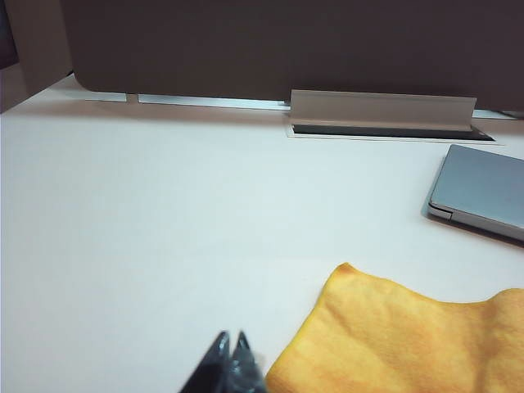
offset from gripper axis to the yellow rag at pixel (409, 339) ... Right: 10.8 cm; down: 13.8 cm
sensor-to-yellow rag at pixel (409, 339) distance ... 26.6 cm
